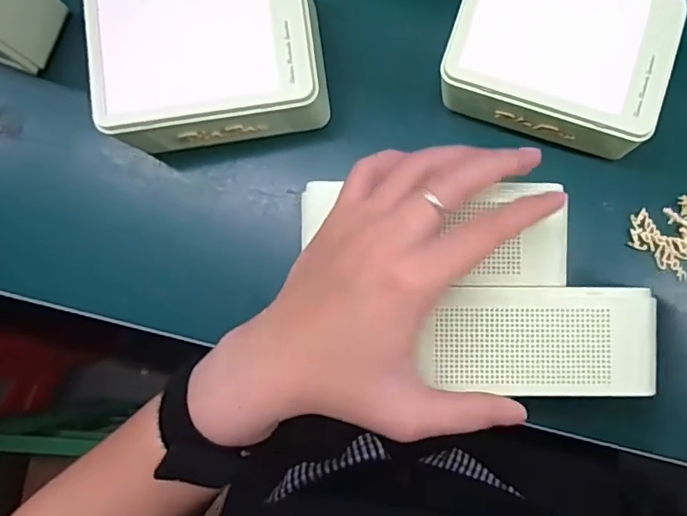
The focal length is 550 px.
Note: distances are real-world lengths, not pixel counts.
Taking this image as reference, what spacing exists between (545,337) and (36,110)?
0.393 meters

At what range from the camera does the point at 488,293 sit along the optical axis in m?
0.268

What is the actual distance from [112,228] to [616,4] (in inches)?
14.69

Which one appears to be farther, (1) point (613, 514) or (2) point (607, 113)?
(1) point (613, 514)

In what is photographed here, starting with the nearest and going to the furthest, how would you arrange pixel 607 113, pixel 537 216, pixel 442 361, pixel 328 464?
pixel 537 216
pixel 442 361
pixel 607 113
pixel 328 464

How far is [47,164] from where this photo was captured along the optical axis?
43.5 cm

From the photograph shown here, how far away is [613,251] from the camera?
0.355m

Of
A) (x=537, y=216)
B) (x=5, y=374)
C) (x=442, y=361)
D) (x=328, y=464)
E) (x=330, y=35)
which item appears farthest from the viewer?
(x=5, y=374)

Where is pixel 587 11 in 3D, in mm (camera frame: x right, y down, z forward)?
(160, -160, 328)

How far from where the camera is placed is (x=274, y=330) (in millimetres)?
253

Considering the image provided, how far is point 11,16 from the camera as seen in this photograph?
403 mm

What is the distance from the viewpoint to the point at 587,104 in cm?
32.1

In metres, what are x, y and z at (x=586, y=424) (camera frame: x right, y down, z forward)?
(0.169, 0.115, 0.356)

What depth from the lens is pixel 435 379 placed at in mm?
270

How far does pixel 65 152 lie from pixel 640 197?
1.355 ft

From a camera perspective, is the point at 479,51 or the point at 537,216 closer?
the point at 537,216

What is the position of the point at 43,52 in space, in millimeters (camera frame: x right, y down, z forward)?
(-204, -146, 429)

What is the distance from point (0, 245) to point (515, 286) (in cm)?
36.2

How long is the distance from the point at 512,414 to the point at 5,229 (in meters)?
0.377

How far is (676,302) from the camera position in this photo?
336 millimetres

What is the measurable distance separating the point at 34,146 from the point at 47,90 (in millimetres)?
42

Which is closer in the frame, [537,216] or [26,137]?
[537,216]

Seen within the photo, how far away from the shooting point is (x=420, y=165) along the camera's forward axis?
0.249m
